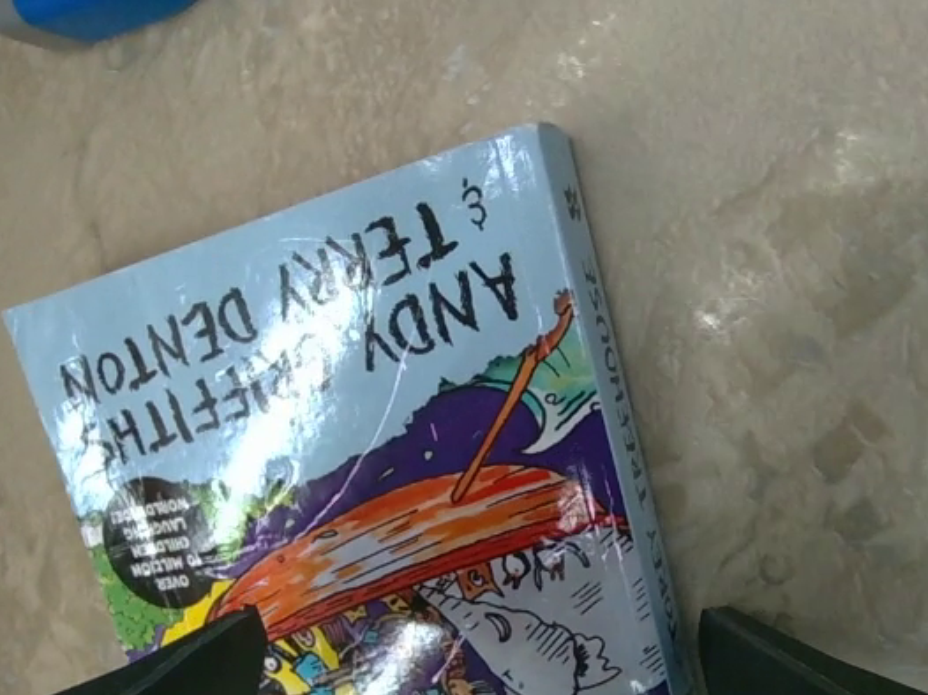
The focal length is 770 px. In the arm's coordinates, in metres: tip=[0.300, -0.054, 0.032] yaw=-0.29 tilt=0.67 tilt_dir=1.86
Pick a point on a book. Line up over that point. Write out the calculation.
Book: pixel (332, 397)
Where the gripper would land: (489, 613)
Error right in the image ≈ -0.032 m
Error up in the image ≈ 0.042 m
Image right, in the arm's axes = (cos(yaw), sin(yaw)) = (cos(-0.29), sin(-0.29)) = (0.958, -0.286)
Image up, in the arm's axes = (-sin(yaw), cos(yaw)) = (0.286, 0.958)
Move = error right × image right + error up × image up = -0.032 × (0.958, -0.286) + 0.042 × (0.286, 0.958) = (-0.019, 0.049) m
Goal = tip + move = (0.300, -0.054) + (-0.019, 0.049) = (0.281, -0.005) m
Length of the move = √((-0.019)² + 0.049²) = 0.053 m
Lined up before moving (within 0.02 m)? 0.053 ≥ 0.02, so no
